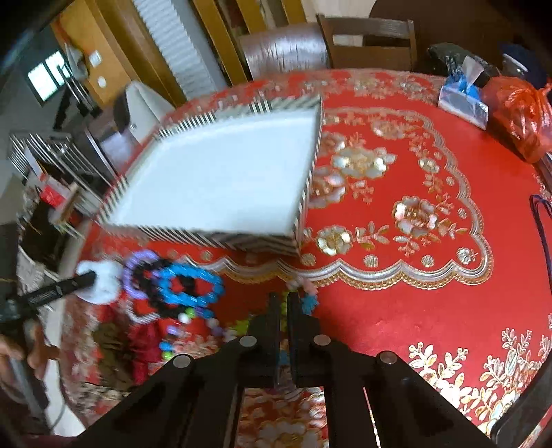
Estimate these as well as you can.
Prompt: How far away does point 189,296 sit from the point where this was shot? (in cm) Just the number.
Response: 16.9

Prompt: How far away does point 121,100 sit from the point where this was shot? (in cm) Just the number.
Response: 55.0

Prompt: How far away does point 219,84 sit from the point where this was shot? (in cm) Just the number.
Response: 85.7

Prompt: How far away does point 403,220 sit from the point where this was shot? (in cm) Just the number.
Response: 16.8

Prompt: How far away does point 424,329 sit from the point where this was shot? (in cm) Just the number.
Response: 12.2

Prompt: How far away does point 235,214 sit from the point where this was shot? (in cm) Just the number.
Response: 21.3

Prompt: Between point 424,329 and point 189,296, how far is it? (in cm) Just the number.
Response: 19.2

